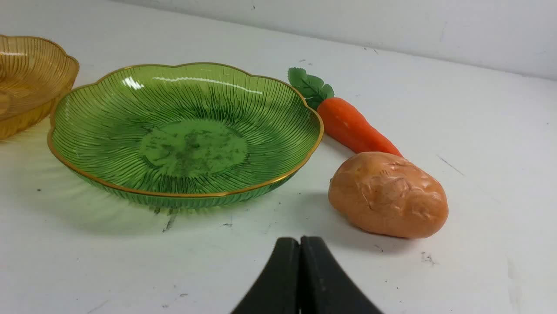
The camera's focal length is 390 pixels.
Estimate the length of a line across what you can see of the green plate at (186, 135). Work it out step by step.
Actual span ≈ 23.6 cm
Edge pixels: (48, 135), (322, 135)
Span in pixels = 322 - 48 = 274 px
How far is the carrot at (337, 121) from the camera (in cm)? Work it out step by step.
Actual span ≈ 4.2 cm
Edge pixels: (326, 133), (352, 106)
Span in pixels = √((352 - 326)² + (133 - 106)²) = 37 px
Distance from the camera = focal length × actual span / span in pixels = 390 × 4.2 / 37 = 44.3 cm
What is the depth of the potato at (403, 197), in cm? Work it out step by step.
Actual span ≈ 9.2 cm
Edge pixels: (330, 184), (447, 205)
Span in pixels = √((447 - 330)² + (205 - 184)²) = 119 px
Distance from the camera = focal length × actual span / span in pixels = 390 × 9.2 / 119 = 30.2 cm
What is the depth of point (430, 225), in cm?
30.4
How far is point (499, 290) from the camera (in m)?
0.305
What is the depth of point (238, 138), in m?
0.429
